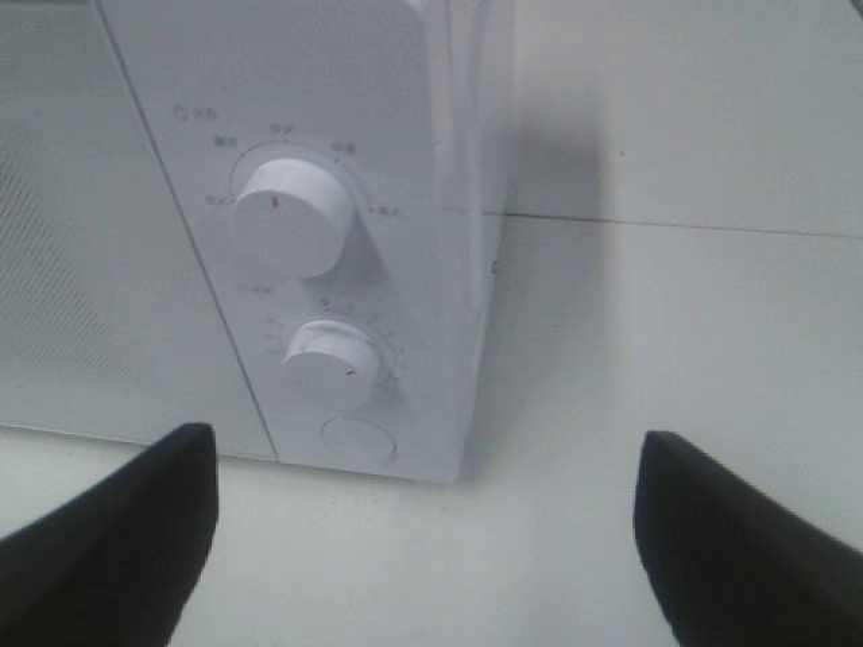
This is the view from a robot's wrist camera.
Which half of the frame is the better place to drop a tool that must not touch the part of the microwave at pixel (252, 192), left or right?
right
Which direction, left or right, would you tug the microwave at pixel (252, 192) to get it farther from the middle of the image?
left
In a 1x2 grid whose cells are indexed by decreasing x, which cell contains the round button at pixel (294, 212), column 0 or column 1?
column 1
